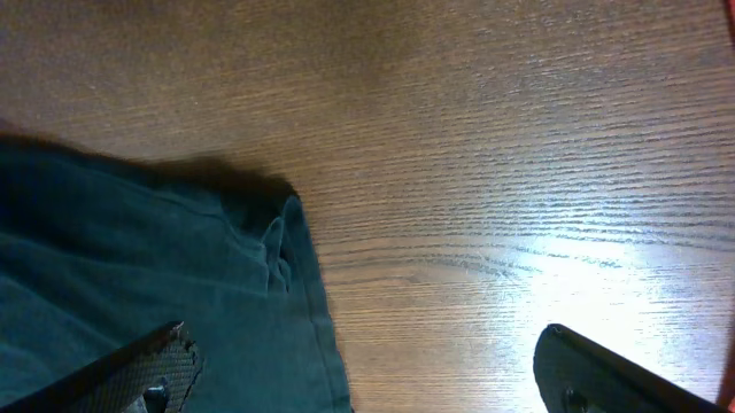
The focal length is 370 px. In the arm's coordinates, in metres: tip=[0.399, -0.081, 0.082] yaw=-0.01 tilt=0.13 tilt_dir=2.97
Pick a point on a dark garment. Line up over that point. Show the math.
Dark garment: at (136, 251)
Spot straight below the gripper: (389, 203)
Offset right in the picture ≈ -0.143 m
Offset up in the picture ≈ -0.038 m
Picture right, in the arm's axes = (cos(yaw), sin(yaw)) = (cos(-0.01), sin(-0.01)) = (1.000, -0.010)
Picture up, in the arm's axes = (-sin(yaw), cos(yaw)) = (0.010, 1.000)
Move = offset right · picture right + offset up · picture up = -0.143 · (1.000, -0.010) + (-0.038) · (0.010, 1.000) = (-0.143, -0.037) m
Target = tip + move = (0.399, -0.081) + (-0.143, -0.037) = (0.256, -0.118) m
Distance to move = √((-0.143)² + (-0.037)²) = 0.148 m
Lined up already (within 0.02 m)? 0.148 ≥ 0.02, so no
